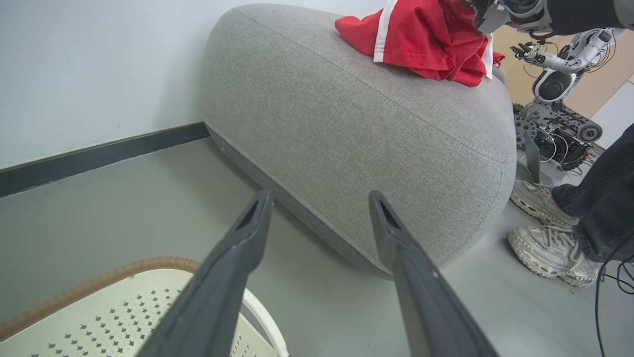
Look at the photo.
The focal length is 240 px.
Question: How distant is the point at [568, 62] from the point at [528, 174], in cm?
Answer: I get 66.7 cm.

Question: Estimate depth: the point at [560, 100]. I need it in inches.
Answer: The camera is 50.4 in from the point at [560, 100].

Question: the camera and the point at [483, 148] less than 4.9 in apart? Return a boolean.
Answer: False

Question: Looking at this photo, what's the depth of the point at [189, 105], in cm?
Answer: Estimated at 52.4 cm.

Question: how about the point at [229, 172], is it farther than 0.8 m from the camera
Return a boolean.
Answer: False

